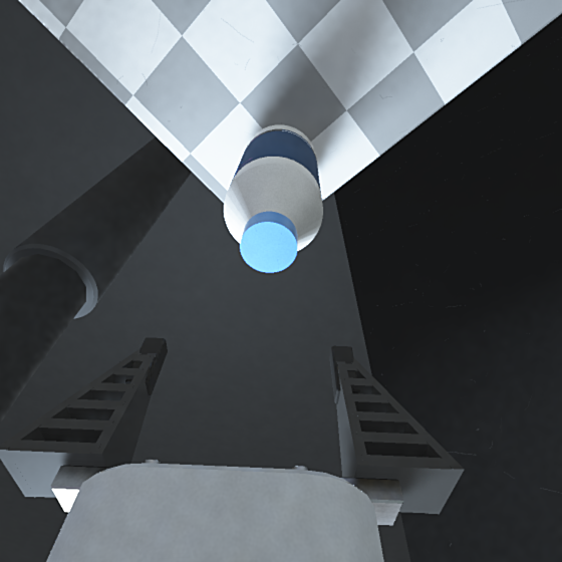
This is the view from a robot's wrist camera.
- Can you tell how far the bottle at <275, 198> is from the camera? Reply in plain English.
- The camera sees the bottle at <275, 198> at a depth of 21 centimetres.
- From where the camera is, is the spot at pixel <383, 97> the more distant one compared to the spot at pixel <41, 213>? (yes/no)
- No
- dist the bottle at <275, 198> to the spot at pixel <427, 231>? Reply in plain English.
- The vector from the bottle at <275, 198> to the spot at pixel <427, 231> has a length of 38 centimetres.
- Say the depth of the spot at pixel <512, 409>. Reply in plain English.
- The range from the camera to the spot at pixel <512, 409> is 29 centimetres.
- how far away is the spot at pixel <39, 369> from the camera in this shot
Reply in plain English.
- The spot at pixel <39, 369> is at a depth of 146 centimetres.
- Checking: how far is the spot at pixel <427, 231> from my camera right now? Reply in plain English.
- Relative to the camera, the spot at pixel <427, 231> sits at a depth of 53 centimetres.
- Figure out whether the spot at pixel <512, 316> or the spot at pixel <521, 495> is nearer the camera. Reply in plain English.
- Between the spot at pixel <521, 495> and the spot at pixel <512, 316>, the one closer to the camera is the spot at pixel <521, 495>.
